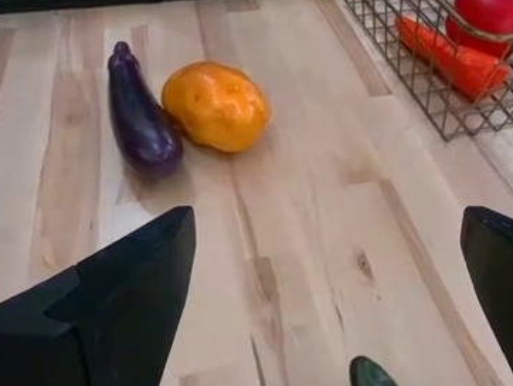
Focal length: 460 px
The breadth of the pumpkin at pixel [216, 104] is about 3.3 inches.
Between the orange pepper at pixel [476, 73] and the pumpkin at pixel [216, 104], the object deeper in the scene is the orange pepper.
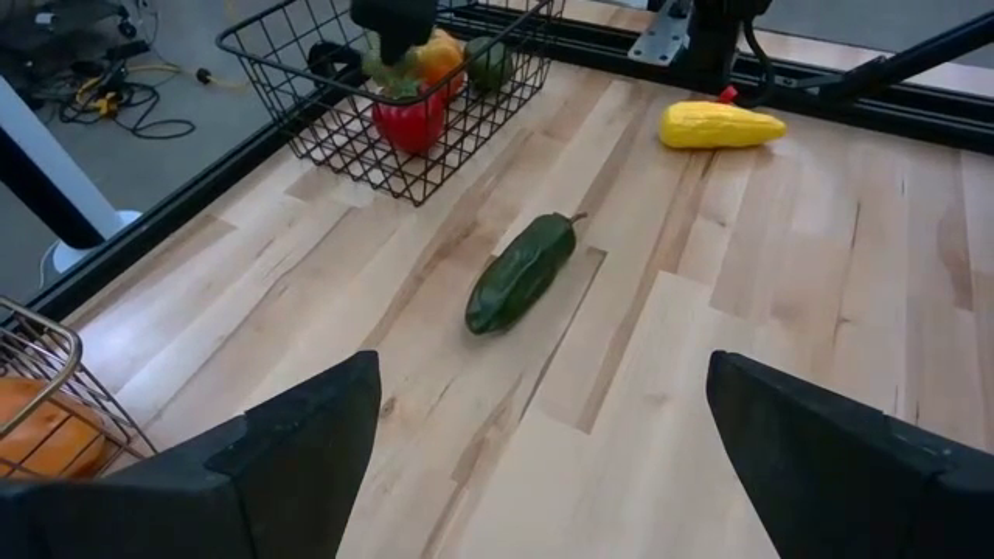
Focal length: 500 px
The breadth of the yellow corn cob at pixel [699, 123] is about 1.5 inches.
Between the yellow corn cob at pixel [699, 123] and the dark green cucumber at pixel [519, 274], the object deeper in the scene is the yellow corn cob.
